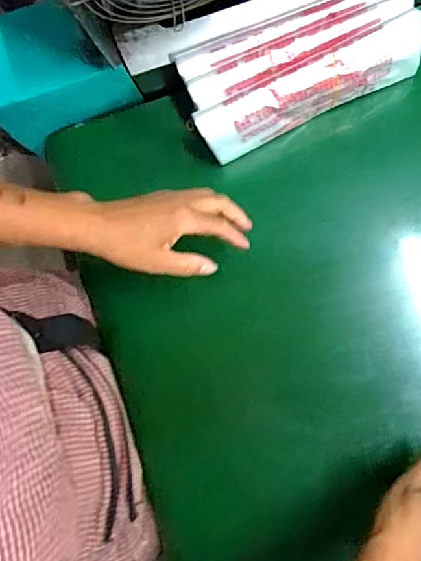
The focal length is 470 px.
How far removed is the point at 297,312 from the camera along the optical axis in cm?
57.8

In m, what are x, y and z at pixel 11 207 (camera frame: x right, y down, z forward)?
(-0.144, -0.063, 0.411)

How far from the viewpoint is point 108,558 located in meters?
0.468

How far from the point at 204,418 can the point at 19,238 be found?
284 millimetres

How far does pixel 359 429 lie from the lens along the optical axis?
0.542 metres

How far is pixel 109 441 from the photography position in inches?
18.40

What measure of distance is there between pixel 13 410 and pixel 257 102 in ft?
1.253

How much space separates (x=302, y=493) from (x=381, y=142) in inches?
16.61

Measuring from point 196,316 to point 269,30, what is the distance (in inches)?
14.19

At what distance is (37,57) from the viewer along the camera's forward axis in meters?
0.585

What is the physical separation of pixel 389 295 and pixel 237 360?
0.194 metres

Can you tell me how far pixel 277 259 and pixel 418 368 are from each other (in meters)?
0.211

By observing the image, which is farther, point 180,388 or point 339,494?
point 180,388

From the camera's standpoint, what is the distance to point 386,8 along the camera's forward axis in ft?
1.629

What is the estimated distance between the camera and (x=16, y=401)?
1.059 feet

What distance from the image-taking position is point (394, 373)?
21.13 inches

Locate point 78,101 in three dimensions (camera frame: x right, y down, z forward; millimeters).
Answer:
(-155, -229, 619)

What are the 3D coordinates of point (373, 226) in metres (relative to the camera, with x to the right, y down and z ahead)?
(0.209, -0.068, 0.564)

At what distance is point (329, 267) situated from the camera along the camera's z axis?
57.5cm
